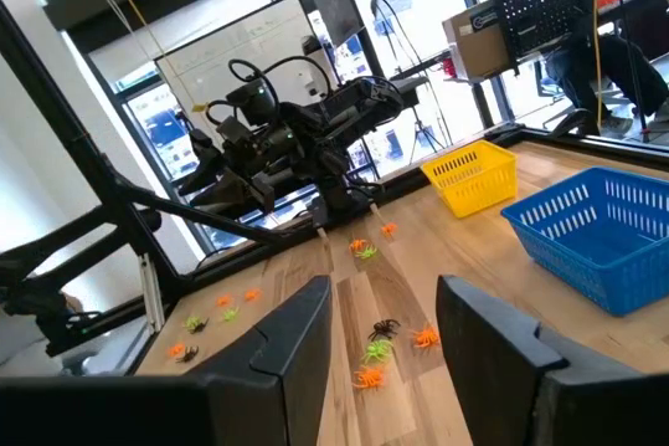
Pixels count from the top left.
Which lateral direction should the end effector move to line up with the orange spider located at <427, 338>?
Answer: right
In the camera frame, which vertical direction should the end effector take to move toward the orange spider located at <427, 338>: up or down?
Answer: down
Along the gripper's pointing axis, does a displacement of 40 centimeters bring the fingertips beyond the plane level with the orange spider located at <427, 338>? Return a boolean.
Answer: true
